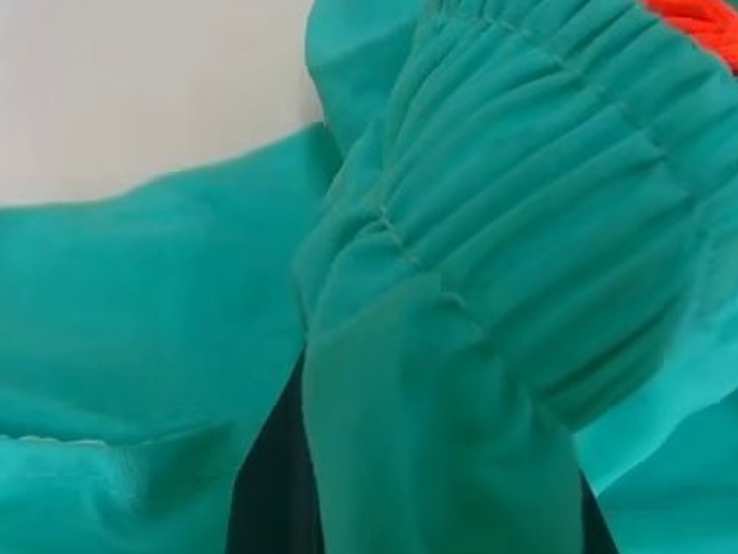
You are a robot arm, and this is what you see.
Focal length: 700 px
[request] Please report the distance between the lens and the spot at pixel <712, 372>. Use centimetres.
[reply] 9.0 centimetres
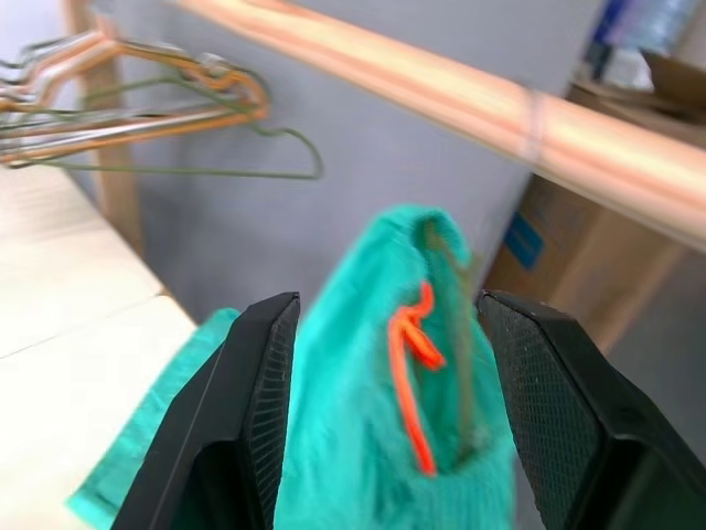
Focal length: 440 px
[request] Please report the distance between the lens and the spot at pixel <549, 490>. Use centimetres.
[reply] 7.4 centimetres
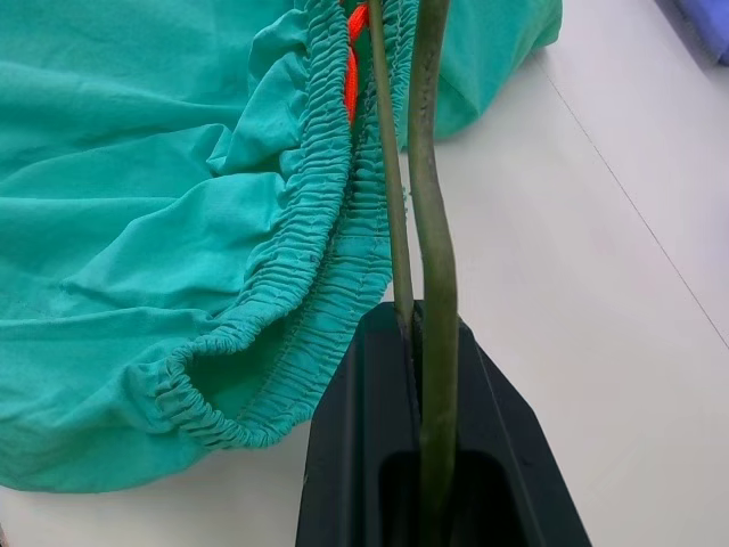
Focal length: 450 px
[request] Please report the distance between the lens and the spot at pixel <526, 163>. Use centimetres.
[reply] 28.5 centimetres
